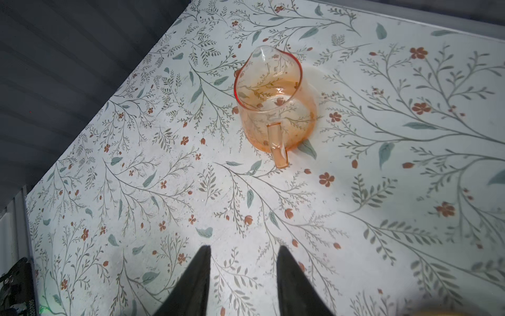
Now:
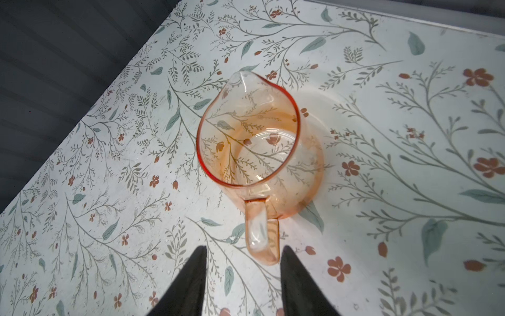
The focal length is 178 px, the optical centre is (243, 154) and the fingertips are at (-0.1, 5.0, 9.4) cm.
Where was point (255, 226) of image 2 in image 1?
[275, 138]
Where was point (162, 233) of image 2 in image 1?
[195, 176]
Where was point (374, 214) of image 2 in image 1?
[350, 143]
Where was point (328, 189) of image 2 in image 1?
[319, 131]
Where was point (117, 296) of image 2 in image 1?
[161, 223]
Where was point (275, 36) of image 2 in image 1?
[279, 26]
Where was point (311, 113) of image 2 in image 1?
[307, 82]
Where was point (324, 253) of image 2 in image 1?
[317, 172]
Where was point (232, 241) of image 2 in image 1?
[251, 173]
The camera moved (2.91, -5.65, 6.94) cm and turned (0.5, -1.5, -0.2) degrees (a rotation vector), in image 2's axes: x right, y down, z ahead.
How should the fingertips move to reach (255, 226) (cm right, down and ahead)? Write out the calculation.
Same point in image 1: (275, 138)
Lens distortion: small
Corrected for the turn = (275, 138) rotated by (-0.5, 1.5, 0.2) degrees = (280, 140)
Shift in y = 140 - 226 = -86 px
Pixels from centre = 140 - 154 = -14 px
Depth = (focal length · move down - pixels from centre · move ahead) / shift = (178 · (-5.65) - (-14) · 6.94) / (-86) = (-1005.7 - (-97.16)) / (-86) = -908.54 / (-86) = 10.6 cm
Right of the camera ≈ 0.7 cm
Down from the camera ≈ 4.0 cm
Offset = (right, down, depth) - fingertips = (0.7, 4.0, 10.6) - (-0.1, 5.0, 9.4) = (0.8, -1.0, 1.2) cm
Between the fingers? maybe
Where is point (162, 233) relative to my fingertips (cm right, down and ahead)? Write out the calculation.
Same point in image 1: (195, 176)
Lens distortion: small
Corrected for the turn = (195, 176) rotated by (-0.5, 1.5, 0.2) degrees = (200, 177)
Shift in y = 177 - 233 = -56 px
Pixels from centre = 177 - 154 = 23 px
Depth = (focal length · move down - pixels from centre · move ahead) / shift = (178 · (-5.65) - 23 · 6.94) / (-56) = (-1005.7 - 159.62) / (-56) = -1165.32 / (-56) = 20.8 cm
Right of the camera ≈ -9.5 cm
Down from the camera ≈ 8.8 cm
Offset = (right, down, depth) - fingertips = (-9.5, 8.8, 20.8) - (-0.1, 5.0, 9.4) = (-9.4, 3.8, 11.4) cm
Between the fingers? no
